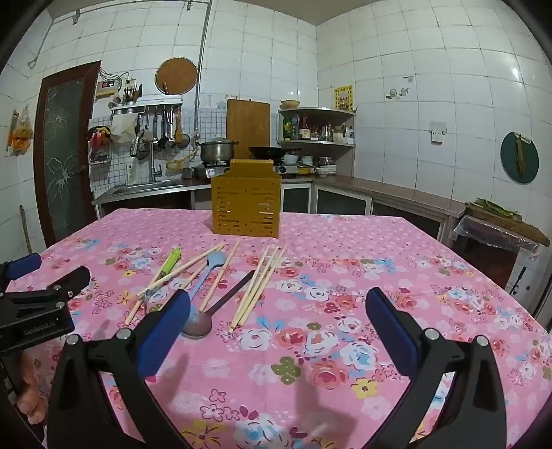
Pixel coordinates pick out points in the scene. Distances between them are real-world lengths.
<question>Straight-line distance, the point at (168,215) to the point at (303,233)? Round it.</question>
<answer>16 inches</answer>
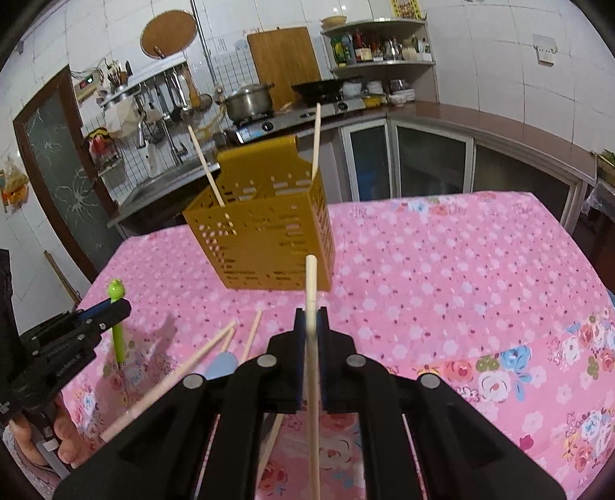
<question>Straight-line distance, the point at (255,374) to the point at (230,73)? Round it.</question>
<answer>64 inches</answer>
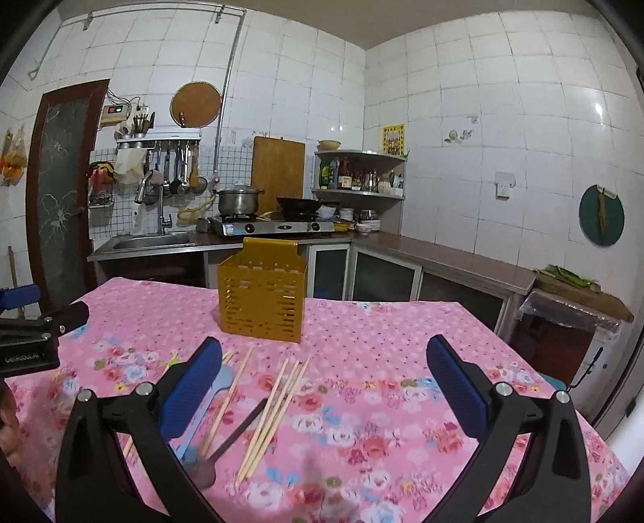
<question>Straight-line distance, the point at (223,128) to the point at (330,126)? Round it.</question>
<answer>37 inches</answer>
